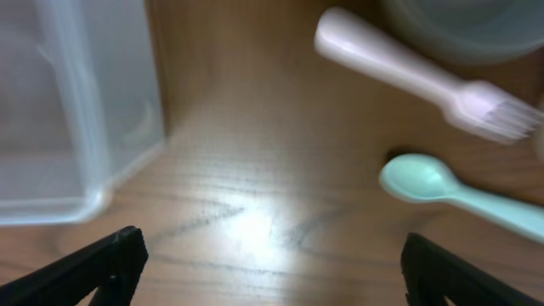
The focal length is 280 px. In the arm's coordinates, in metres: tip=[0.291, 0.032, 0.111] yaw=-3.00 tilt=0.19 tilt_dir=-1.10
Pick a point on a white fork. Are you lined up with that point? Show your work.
White fork: at (482, 110)
Where the gripper would land: (280, 155)
Error right in the picture ~ 0.141 m
Error up in the picture ~ 0.039 m
Picture right, in the arm's axes = (cos(yaw), sin(yaw)) = (cos(-3.00), sin(-3.00)) = (-0.990, -0.141)
Picture up, in the arm's axes = (-sin(yaw), cos(yaw)) = (0.141, -0.990)
Move = error right * picture right + error up * picture up = 0.141 * (-0.990, -0.141) + 0.039 * (0.141, -0.990) = (-0.134, -0.058) m
Target = tip + move = (0.291, 0.032) + (-0.134, -0.058) = (0.157, -0.026) m
Length of the move = sqrt((-0.134)**2 + (-0.058)**2) = 0.146 m
Lined up (within 0.02 m)? 0.146 >= 0.02, so no
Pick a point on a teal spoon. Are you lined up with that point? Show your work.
Teal spoon: at (418, 178)
Where the gripper would land: (280, 155)
Error right in the picture ~ 0.105 m
Error up in the picture ~ -0.013 m
Picture right, in the arm's axes = (cos(yaw), sin(yaw)) = (cos(-3.00), sin(-3.00)) = (-0.990, -0.141)
Picture up, in the arm's axes = (-sin(yaw), cos(yaw)) = (0.141, -0.990)
Move = error right * picture right + error up * picture up = 0.105 * (-0.990, -0.141) + (-0.013) * (0.141, -0.990) = (-0.106, -0.002) m
Target = tip + move = (0.291, 0.032) + (-0.106, -0.002) = (0.185, 0.030) m
Length of the move = sqrt((-0.106)**2 + (-0.002)**2) = 0.106 m
Lined up (within 0.02 m)? 0.106 >= 0.02, so no
